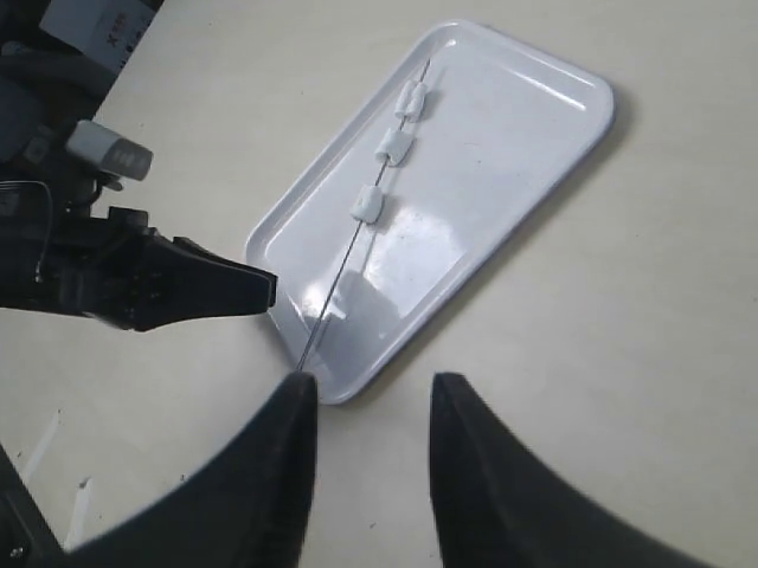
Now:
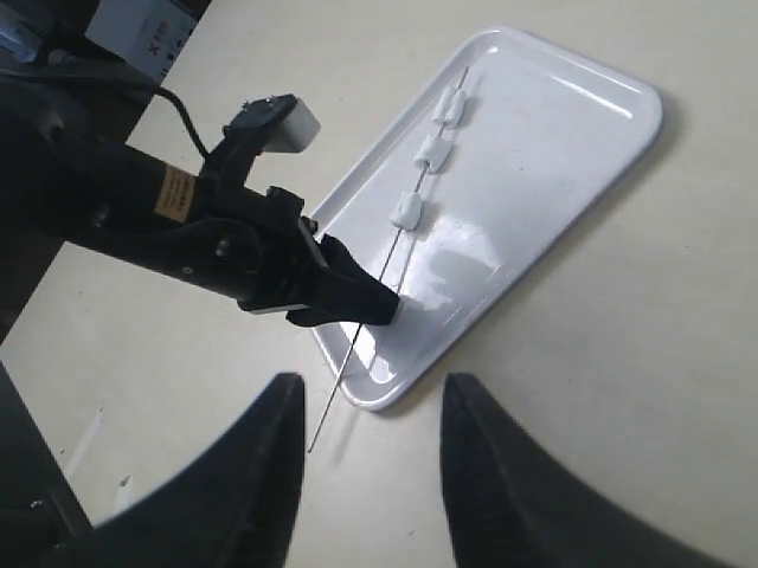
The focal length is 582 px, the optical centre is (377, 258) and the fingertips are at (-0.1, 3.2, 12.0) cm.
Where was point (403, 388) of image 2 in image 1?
[363, 383]
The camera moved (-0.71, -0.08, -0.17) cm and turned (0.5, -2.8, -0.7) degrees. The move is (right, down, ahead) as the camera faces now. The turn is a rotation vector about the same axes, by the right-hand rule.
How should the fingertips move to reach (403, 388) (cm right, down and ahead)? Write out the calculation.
Match in image 1: (363, 383)
Lens distortion: small, but the parallax is too slight for a reliable depth
Estimated depth ≈ 34.7 cm
Right of the camera = (x − centre x) × depth / focal length = (403 − 377) × 34.7 / 582 = 1.6 cm
Down from the camera = (y − centre y) × depth / focal length = (388 − 258) × 34.7 / 582 = 7.8 cm
Offset = (right, down, depth) − fingertips = (1.6, 7.8, 34.7) − (-0.1, 3.2, 12.0) = (1.7, 4.6, 22.7) cm
Is that point where the fingertips would close? no
